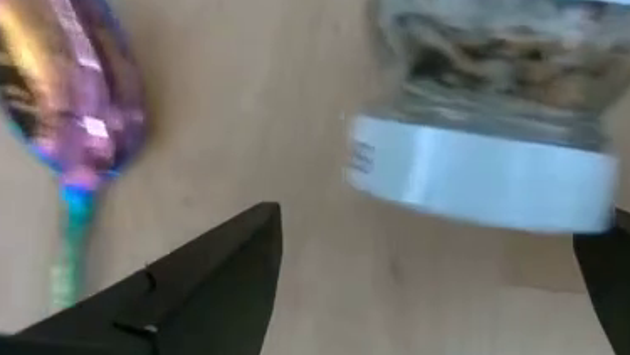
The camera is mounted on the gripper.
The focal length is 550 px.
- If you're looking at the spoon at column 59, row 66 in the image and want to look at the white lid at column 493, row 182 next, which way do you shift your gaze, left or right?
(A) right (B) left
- (A) right
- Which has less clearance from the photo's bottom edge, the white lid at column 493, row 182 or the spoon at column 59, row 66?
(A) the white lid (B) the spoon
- (A) the white lid
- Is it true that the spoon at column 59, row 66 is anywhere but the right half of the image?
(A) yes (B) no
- (A) yes
